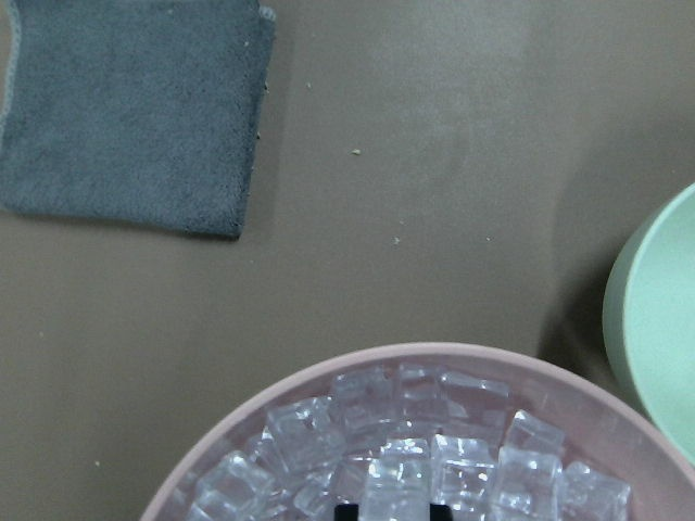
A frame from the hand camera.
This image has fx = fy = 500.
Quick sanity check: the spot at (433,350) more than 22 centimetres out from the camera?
no
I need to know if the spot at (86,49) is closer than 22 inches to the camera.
yes
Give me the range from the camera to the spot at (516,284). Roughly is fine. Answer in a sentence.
The spot at (516,284) lies at roughly 25 centimetres from the camera.
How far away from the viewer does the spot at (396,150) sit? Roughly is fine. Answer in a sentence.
The spot at (396,150) lies at roughly 26 centimetres from the camera.
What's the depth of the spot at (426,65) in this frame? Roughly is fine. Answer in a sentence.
Relative to the camera, the spot at (426,65) sits at a depth of 26 centimetres.
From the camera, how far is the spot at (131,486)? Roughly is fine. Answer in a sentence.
Seen from the camera, the spot at (131,486) lies at a depth of 24 centimetres.
